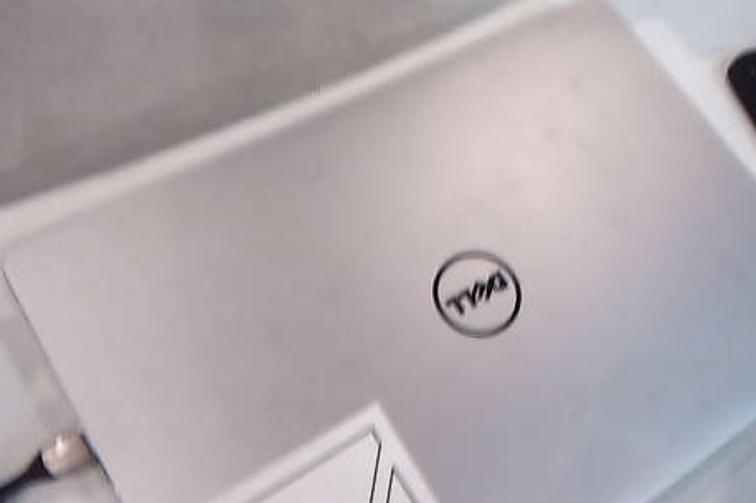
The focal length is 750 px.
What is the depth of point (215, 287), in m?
0.314
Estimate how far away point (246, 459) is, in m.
0.290
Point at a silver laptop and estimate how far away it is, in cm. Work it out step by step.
Pixel: (481, 302)
Edges: (122, 502), (753, 181)
Size in pixels = sqrt((753 - 122)^2 + (502 - 181)^2) = 708 px
Actual size ≈ 32.2 cm
Depth = focal length * actual size / size in pixels = 750 * 32.2 / 708 = 34.1 cm
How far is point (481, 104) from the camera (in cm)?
37.3
